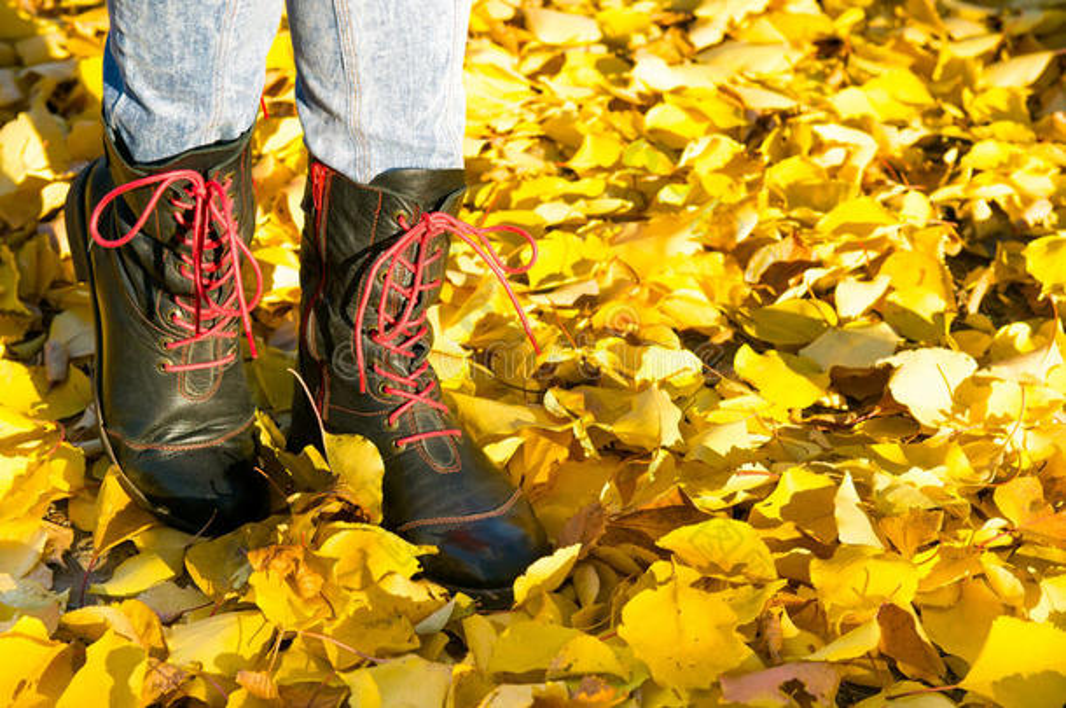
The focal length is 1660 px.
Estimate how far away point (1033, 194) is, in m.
1.497
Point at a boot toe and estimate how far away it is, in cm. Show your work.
Position in the image: (198, 488)
Opposite edges: (123, 472), (268, 500)
Size in pixels = √((268 - 123)² + (500 - 472)²) = 148 px
Physical size ≈ 10.0 cm
Depth = focal length × physical size / size in pixels = 1660 × 10.0 / 148 = 112.2 cm
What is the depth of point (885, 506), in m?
1.097
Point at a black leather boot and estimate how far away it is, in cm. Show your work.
Position in the image: (397, 376)
Opposite edges: (320, 163), (484, 603)
Size in pixels = √((484 - 320)² + (603 - 163)²) = 470 px
Physical size ≈ 31.3 cm
Depth = focal length × physical size / size in pixels = 1660 × 31.3 / 470 = 110.5 cm
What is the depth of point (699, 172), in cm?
150.6
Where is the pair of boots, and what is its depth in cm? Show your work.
Position in the image: (343, 350)
Opposite edges: (74, 186), (542, 549)
Size in pixels = √((542 - 74)² + (549 - 186)²) = 592 px
Physical size ≈ 39.7 cm
Depth = focal length × physical size / size in pixels = 1660 × 39.7 / 592 = 111.3 cm
